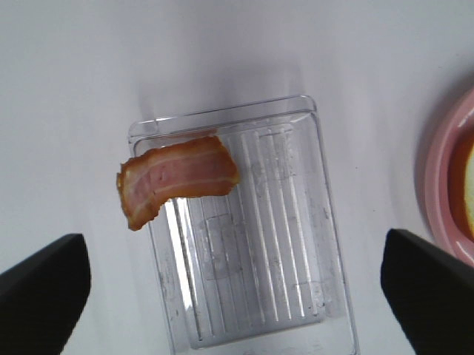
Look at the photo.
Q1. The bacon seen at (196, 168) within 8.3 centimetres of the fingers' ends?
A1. nope

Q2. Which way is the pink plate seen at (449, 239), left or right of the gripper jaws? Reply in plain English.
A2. The pink plate seen at (449, 239) is positioned to the gripper's right.

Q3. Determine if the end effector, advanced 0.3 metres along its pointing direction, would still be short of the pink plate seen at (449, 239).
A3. nope

